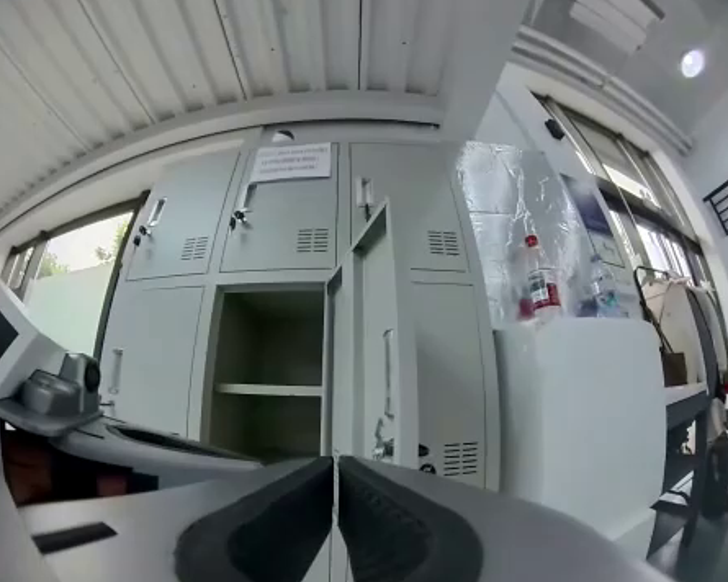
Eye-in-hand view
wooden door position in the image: Not in this picture.
the door seen at column 373, row 329 z distance from camera (mm): 299
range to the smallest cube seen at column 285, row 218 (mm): Not in the image.
